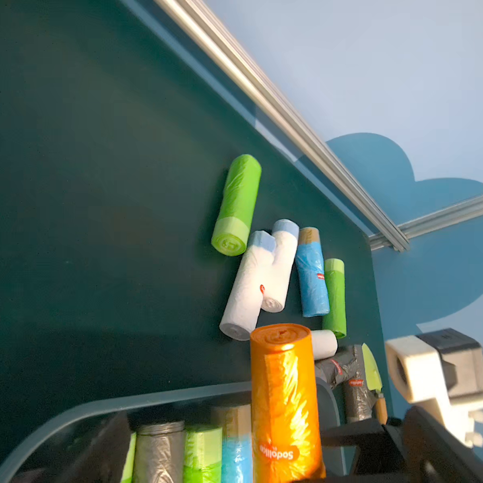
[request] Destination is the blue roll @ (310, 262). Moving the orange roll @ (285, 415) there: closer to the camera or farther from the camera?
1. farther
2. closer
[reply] 1. farther
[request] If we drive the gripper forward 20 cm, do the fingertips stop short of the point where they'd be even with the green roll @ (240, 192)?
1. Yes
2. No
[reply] 1. Yes
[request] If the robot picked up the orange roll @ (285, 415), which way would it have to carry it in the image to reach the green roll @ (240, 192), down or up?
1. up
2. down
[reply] 1. up
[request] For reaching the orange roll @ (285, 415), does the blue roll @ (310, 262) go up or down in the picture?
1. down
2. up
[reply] 1. down
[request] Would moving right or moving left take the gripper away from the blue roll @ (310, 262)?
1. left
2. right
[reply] 1. left
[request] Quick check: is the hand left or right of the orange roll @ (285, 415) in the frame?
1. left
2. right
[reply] 1. left
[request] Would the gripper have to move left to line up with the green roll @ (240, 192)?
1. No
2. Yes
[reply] 2. Yes
